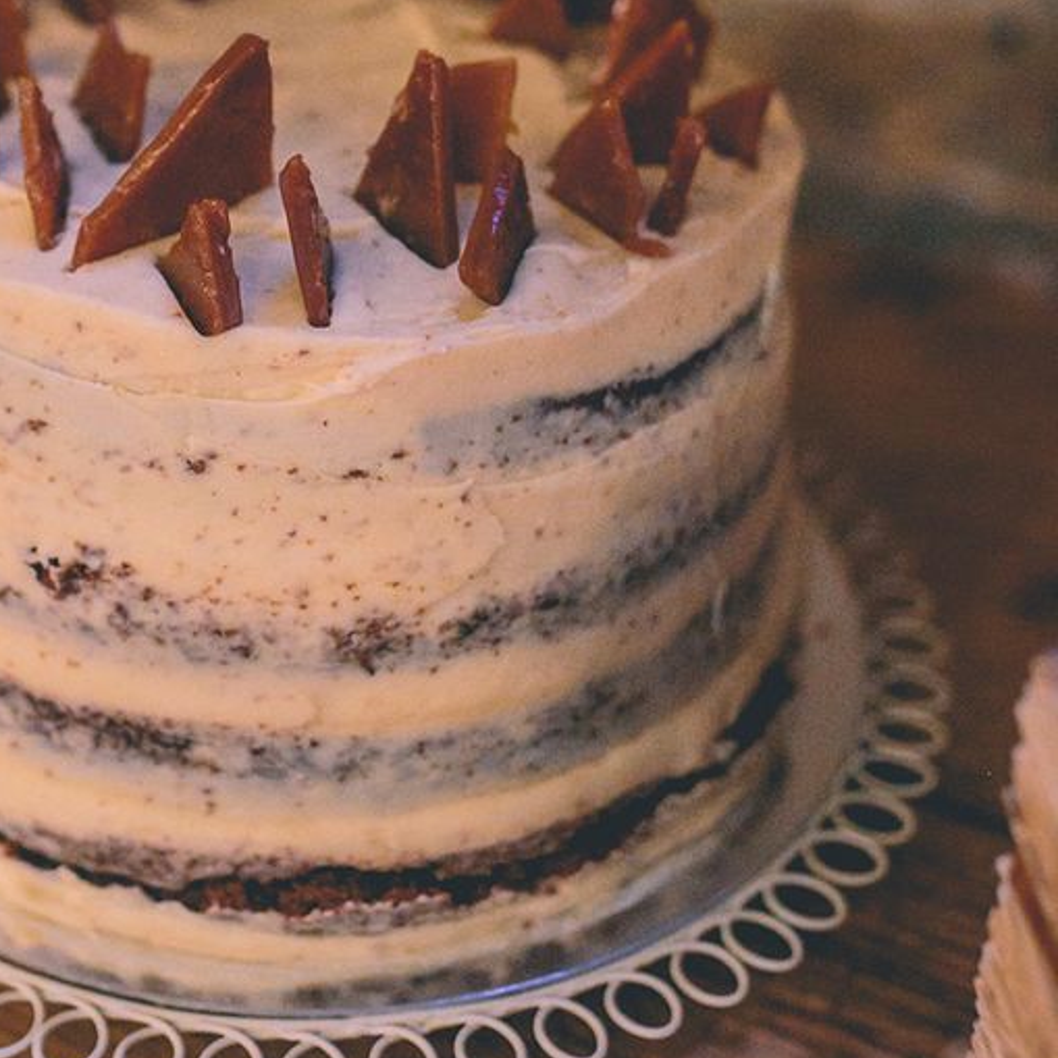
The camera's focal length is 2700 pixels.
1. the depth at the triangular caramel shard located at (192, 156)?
55.3cm.
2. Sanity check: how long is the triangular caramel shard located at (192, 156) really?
5.9cm.
